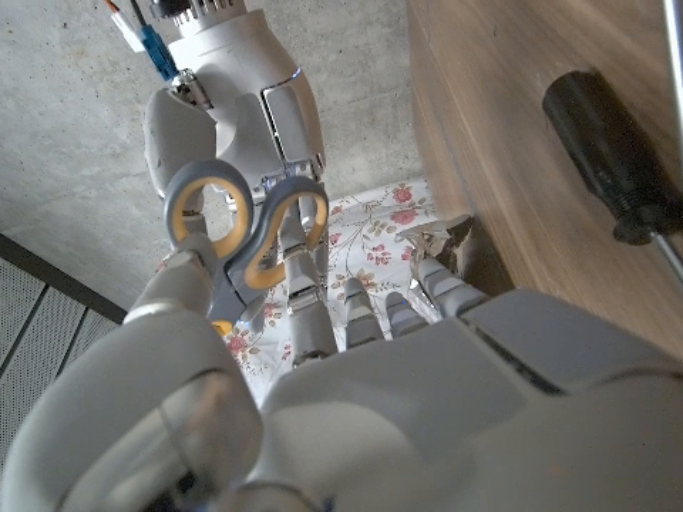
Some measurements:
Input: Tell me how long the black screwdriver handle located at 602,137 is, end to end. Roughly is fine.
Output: The longest visible dimension of the black screwdriver handle located at 602,137 is 9 cm.
